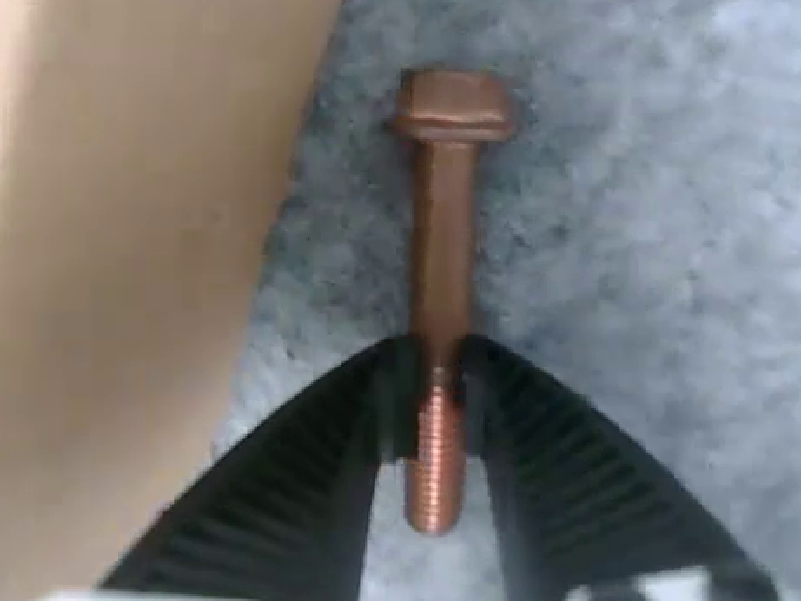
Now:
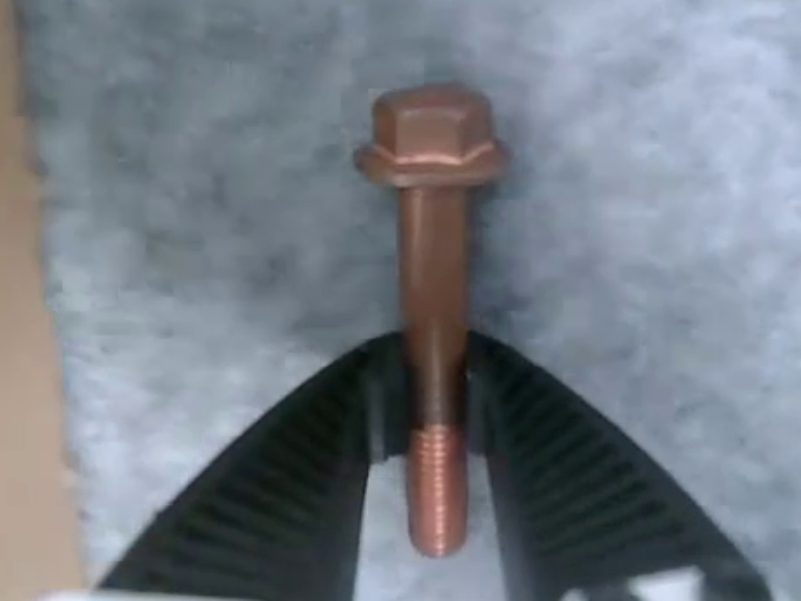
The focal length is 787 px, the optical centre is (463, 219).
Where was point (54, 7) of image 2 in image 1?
[366, 43]
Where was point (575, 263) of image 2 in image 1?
[764, 401]
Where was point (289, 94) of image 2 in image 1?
[549, 175]
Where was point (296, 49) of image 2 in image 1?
[571, 138]
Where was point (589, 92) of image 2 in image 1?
out of view
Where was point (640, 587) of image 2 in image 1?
on the gripper
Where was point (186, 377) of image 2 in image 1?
hidden
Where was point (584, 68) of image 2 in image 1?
out of view
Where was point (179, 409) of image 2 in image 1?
hidden
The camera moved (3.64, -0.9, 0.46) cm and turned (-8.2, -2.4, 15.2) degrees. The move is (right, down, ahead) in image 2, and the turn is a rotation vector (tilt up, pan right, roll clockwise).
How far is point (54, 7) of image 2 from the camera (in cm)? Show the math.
In image 1: (366, 43)
Lens distortion: small
Corrected for the turn = (366, 43) rotated by (8.2, 2.4, -15.2) degrees = (336, -48)
Parallax in x = 336 - 54 = 282 px
Pixels from centre = 336 - 463 = -127 px
Depth = (focal length × move right - pixels from centre × move ahead) / parallax = (787 × 3.64 - (-127) × 0.46) / 282 = (2864.68 - (-58.42)) / 282 = 2923.1 / 282 = 10.4 cm
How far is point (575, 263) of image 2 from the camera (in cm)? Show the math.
In image 1: (764, 401)
Lens distortion: small
Corrected for the turn = (764, 401) rotated by (8.2, 2.4, -15.2) degrees = (820, 200)
Parallax in x = 820 - 575 = 245 px
Pixels from centre = 820 - 463 = 357 px
Depth = (focal length × move right - pixels from centre × move ahead) / parallax = (787 × 3.64 - 357 × 0.46) / 245 = (2864.68 - 164.22) / 245 = 2700.46 / 245 = 11.0 cm
